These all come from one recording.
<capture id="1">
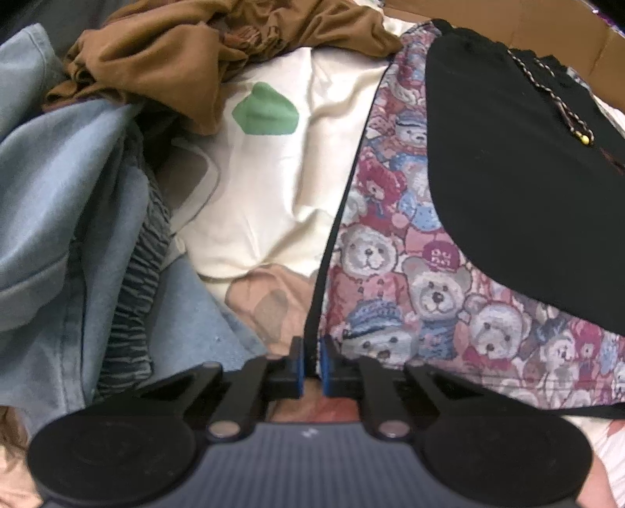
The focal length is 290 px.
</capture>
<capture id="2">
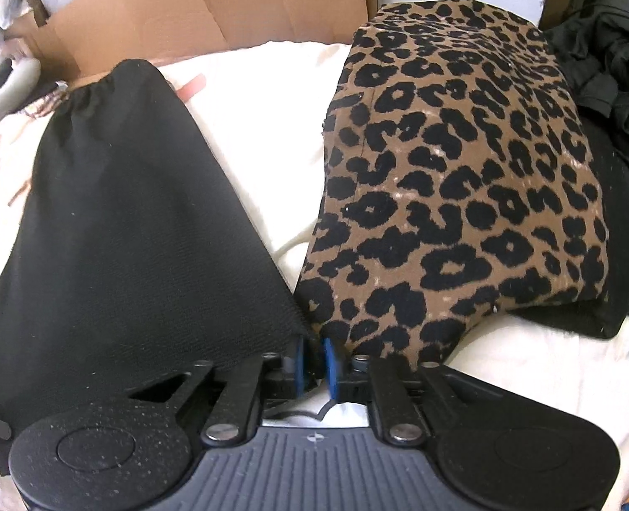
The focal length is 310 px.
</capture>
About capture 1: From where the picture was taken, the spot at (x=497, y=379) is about 14.0 centimetres away.
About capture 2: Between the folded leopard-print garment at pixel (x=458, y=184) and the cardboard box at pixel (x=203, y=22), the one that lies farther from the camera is the cardboard box.
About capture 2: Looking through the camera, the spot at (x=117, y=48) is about 46.6 centimetres away.
